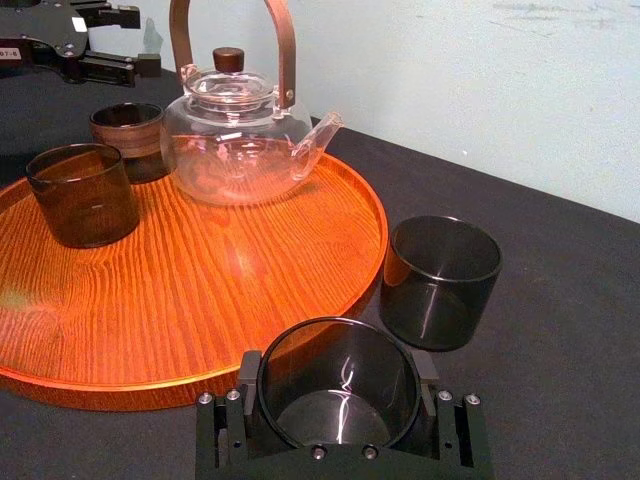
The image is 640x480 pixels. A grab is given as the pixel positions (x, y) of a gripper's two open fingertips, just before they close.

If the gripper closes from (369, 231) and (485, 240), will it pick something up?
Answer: No

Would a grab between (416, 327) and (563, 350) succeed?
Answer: No

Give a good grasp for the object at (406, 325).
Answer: [[370, 263], [506, 302]]

